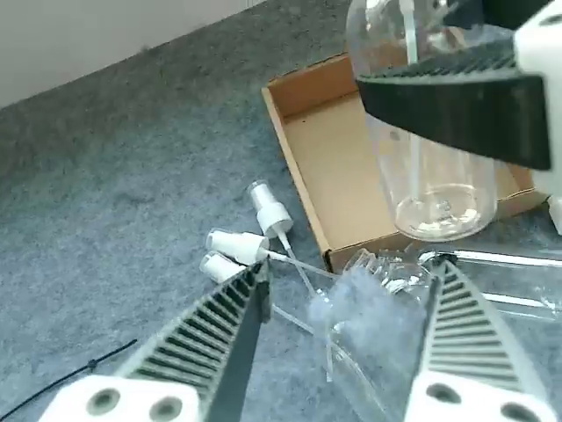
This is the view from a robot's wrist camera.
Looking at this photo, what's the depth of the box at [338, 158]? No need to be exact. 0.31 metres.
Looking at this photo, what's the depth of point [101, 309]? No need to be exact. 0.29 metres.
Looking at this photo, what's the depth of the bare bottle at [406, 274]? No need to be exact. 0.21 metres.
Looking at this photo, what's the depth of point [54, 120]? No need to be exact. 0.40 metres.
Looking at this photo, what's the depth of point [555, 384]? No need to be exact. 0.21 metres.
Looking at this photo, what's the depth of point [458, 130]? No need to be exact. 0.10 metres.
